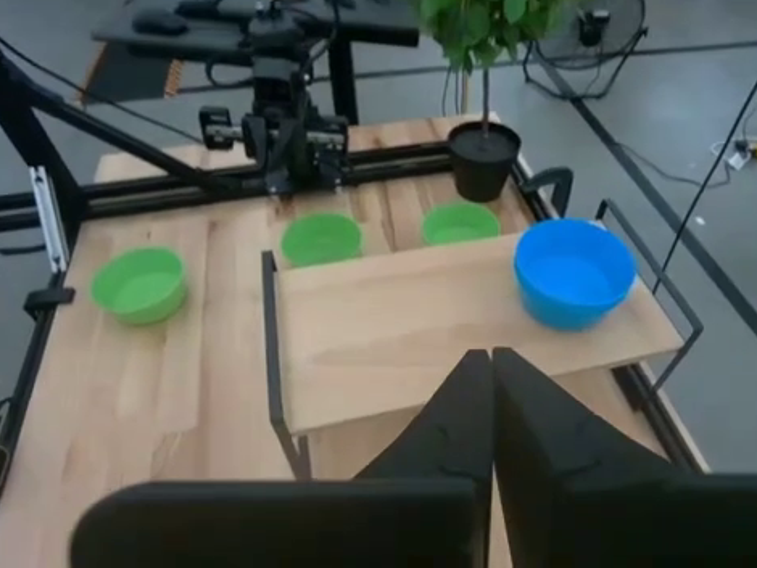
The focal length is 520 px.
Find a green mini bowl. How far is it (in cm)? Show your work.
Pixel: (458, 222)
Edge pixels: (423, 227), (494, 217)
Size in pixels = sqrt((494 - 423)^2 + (227 - 217)^2) = 72 px
Real size ≈ 11.2 cm
Distance from the camera = focal length * real size / size in pixels = 520 * 11.2 / 72 = 80.9 cm
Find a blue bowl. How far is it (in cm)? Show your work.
Pixel: (572, 259)
Edge pixels: (528, 312), (608, 232)
Size in pixels = sqrt((608 - 528)^2 + (312 - 232)^2) = 113 px
Real size ≈ 12.2 cm
Distance from the camera = focal length * real size / size in pixels = 520 * 12.2 / 113 = 56.1 cm
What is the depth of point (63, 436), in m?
0.593
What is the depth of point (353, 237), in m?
0.780
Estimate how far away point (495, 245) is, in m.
0.619
